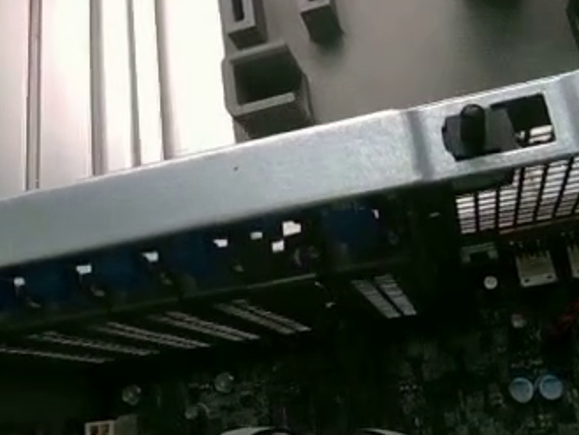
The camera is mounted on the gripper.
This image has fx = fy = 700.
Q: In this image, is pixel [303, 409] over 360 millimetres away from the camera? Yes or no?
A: no
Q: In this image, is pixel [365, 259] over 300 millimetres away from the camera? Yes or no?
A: no
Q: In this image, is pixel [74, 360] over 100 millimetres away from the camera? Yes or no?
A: yes
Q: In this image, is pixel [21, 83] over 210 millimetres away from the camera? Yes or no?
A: yes
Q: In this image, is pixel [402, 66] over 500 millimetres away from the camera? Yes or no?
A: no
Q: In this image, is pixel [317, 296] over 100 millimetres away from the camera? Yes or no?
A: yes
